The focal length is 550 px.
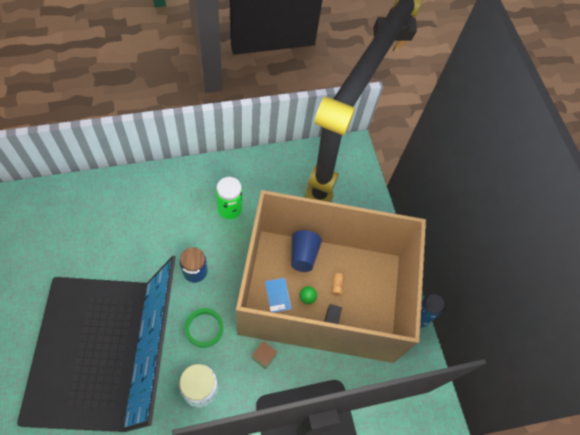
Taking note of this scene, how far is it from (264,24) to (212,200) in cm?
120.7

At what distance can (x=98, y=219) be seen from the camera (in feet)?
4.89

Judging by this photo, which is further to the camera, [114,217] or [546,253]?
[114,217]

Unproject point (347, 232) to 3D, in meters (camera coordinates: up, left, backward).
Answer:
(-0.039, -0.149, -1.431)

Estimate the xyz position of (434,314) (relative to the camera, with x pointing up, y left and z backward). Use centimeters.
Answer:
(-23.0, -34.4, -131.2)

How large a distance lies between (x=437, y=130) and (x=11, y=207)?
121.0 cm

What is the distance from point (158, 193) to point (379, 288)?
0.66 m

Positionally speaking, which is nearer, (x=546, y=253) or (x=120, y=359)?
(x=546, y=253)

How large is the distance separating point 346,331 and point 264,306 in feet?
0.96

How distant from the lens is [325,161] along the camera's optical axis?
1297 mm

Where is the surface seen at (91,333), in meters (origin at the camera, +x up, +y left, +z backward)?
(-0.284, 0.483, -1.345)

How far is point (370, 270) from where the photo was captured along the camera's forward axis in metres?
1.49

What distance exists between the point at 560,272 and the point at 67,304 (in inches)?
45.16

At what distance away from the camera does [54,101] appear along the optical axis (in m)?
2.38

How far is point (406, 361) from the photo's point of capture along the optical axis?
1.39 metres

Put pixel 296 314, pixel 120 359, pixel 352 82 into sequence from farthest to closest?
1. pixel 296 314
2. pixel 120 359
3. pixel 352 82

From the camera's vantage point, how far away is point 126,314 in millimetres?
1371

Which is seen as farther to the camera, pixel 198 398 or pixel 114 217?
pixel 114 217

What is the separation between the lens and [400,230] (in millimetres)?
1374

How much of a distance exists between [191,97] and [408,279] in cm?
148.1

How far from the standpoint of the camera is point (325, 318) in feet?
4.53

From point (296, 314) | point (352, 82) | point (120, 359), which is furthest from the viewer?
point (296, 314)

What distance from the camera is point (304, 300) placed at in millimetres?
1399
